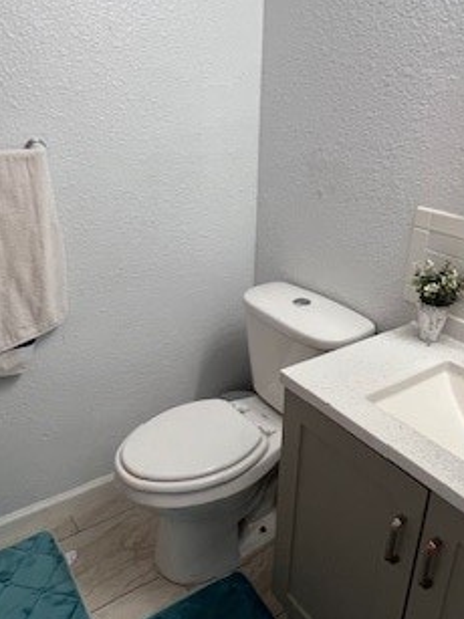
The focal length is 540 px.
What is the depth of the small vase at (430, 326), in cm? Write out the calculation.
Endpoints: (431, 305), (431, 344)
Physical size ~ 9.1 cm
Apparent size = 344 - 305 = 39 px
Depth = focal length * physical size / apparent size = 540 * 9.1 / 39 = 126.0 cm
